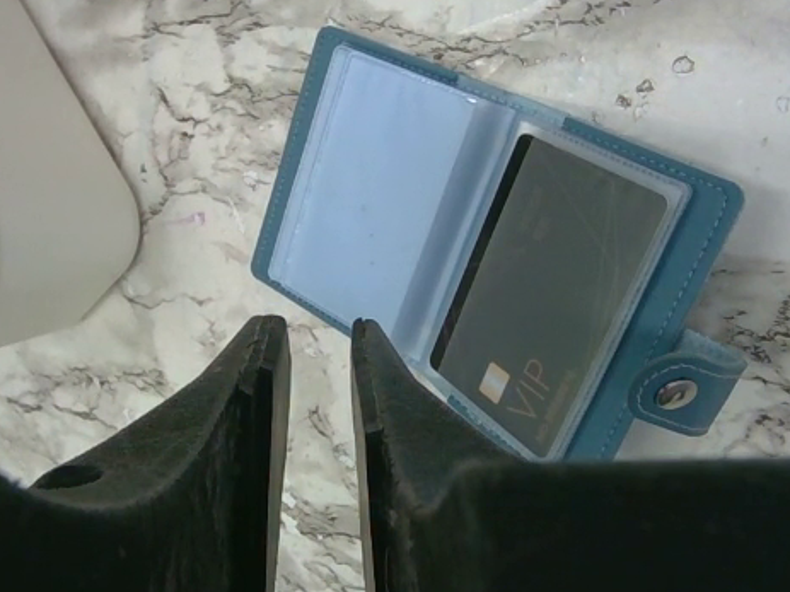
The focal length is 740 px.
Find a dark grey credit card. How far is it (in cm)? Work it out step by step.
Position in the image: (558, 263)
Edges: (491, 417), (600, 167)
Size in pixels = sqrt((600 - 491)^2 + (417 - 167)^2) = 273 px
Actual size ≈ 8.4 cm
Depth = focal length * actual size / size in pixels = 740 * 8.4 / 273 = 22.8 cm
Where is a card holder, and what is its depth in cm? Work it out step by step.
Position in the image: (406, 144)
Edges: (278, 173), (742, 366)
Size in pixels = sqrt((742 - 278)^2 + (366 - 173)^2) = 503 px
Actual size ≈ 16.8 cm
Depth = focal length * actual size / size in pixels = 740 * 16.8 / 503 = 24.7 cm
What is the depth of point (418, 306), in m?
0.257
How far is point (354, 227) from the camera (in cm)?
26.8
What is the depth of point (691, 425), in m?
0.203
